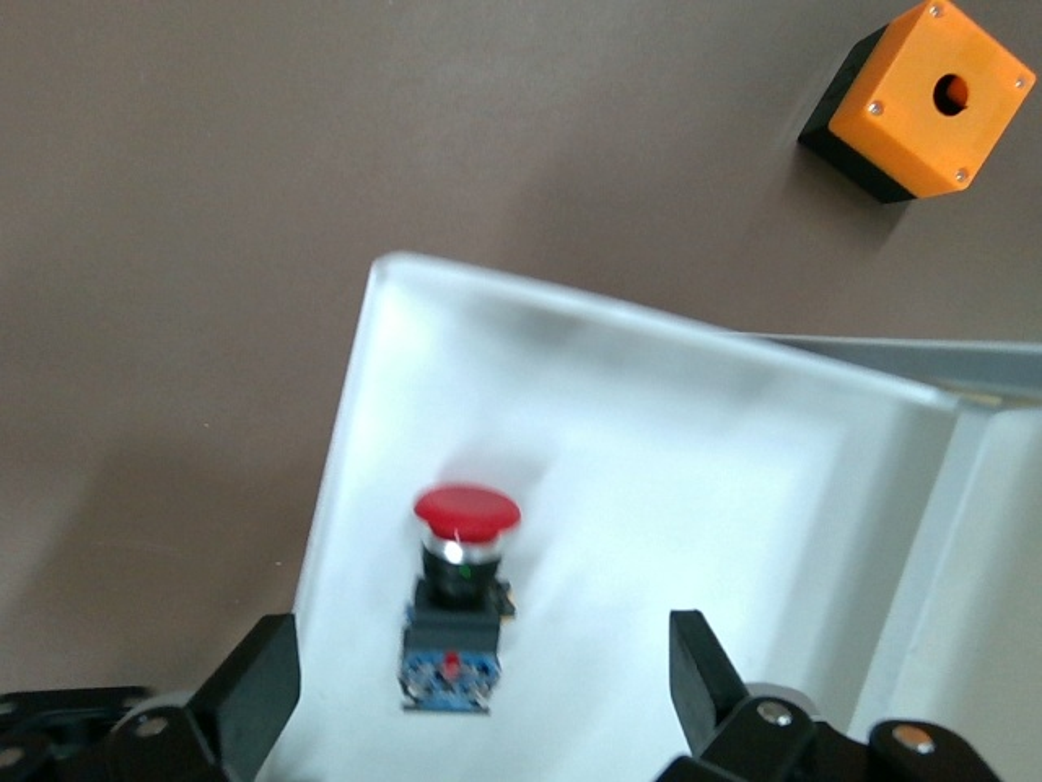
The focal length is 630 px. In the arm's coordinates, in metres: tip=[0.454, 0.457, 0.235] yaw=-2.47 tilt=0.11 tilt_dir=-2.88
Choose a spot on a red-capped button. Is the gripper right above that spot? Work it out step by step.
Red-capped button: pixel (461, 512)
Going straight down, the gripper lands at: (473, 515)
Offset right in the picture ≈ -0.005 m
Offset up in the picture ≈ 0.000 m
Picture right, in the arm's axes = (cos(yaw), sin(yaw)) = (cos(-2.47), sin(-2.47)) = (-0.783, -0.622)
Picture up, in the arm's axes = (-sin(yaw), cos(yaw)) = (0.622, -0.783)
Move = offset right × picture right + offset up × picture up = -0.005 × (-0.783, -0.622) + 0.000 × (0.622, -0.783) = (0.004, 0.003) m
Target = tip + move = (0.454, 0.457) + (0.004, 0.003) = (0.458, 0.460) m
Distance to move = √(0.004² + 0.003²) = 0.005 m
Lined up (within 0.02 m)? 0.005 < 0.02, so yes
